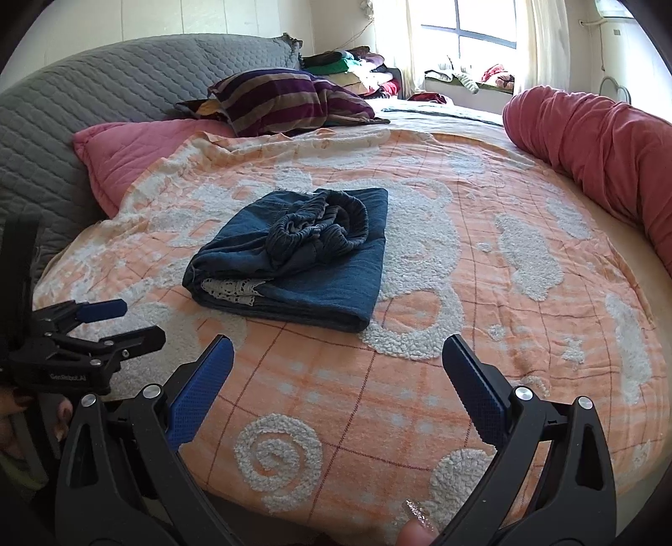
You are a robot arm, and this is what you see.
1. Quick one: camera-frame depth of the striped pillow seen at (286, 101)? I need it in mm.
668mm.
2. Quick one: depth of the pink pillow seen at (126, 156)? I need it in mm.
453mm.
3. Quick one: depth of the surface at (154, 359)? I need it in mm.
189mm.
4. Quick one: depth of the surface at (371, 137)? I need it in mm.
589mm.
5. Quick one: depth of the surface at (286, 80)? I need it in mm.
661mm.
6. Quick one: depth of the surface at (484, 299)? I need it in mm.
218mm.
